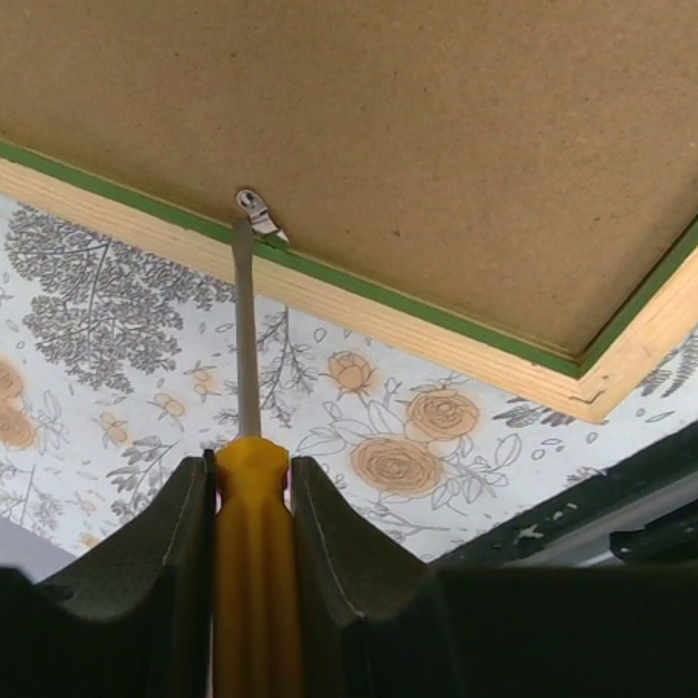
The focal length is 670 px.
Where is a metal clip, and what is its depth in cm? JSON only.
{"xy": [252, 204], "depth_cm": 20.8}
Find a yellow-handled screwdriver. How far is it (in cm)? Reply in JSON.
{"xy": [257, 603], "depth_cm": 10.4}
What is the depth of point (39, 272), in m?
0.275
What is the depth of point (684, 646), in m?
0.031
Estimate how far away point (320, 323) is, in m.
0.246
